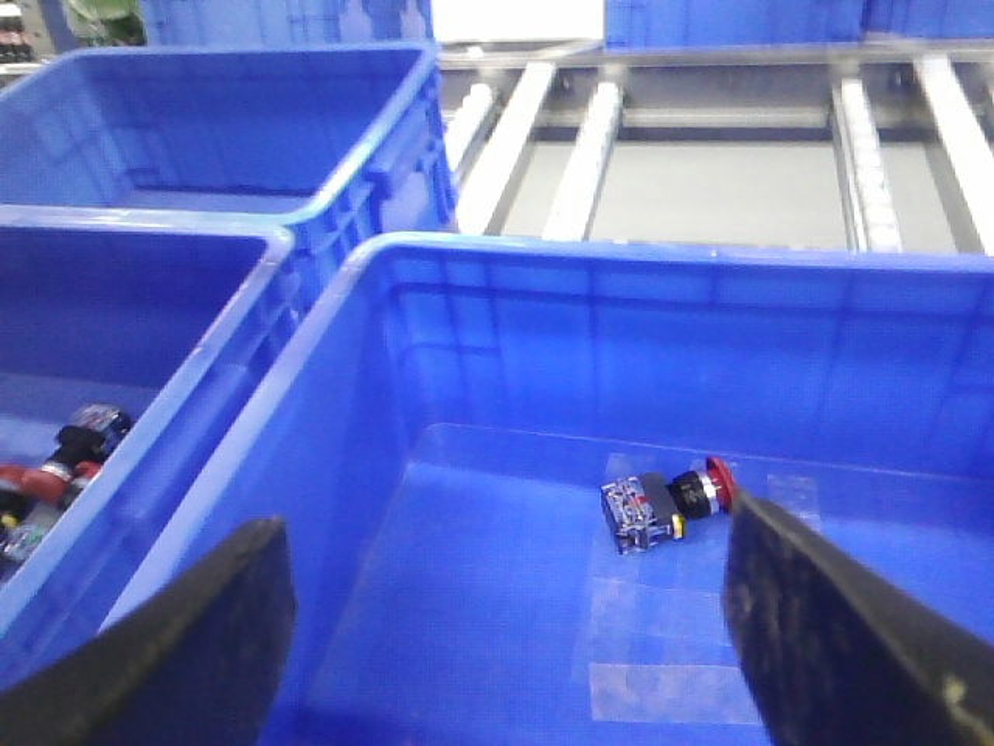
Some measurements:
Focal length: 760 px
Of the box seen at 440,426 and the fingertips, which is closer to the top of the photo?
The box seen at 440,426 is nearer the top of the photo than the fingertips.
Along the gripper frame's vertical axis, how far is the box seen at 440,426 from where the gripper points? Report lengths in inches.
Move the gripper 6.9 in down.
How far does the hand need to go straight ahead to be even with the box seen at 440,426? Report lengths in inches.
16.2 in ahead.
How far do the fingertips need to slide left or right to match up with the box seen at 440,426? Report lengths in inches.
Maybe 1.8 in left.
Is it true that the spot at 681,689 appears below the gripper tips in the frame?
Yes.
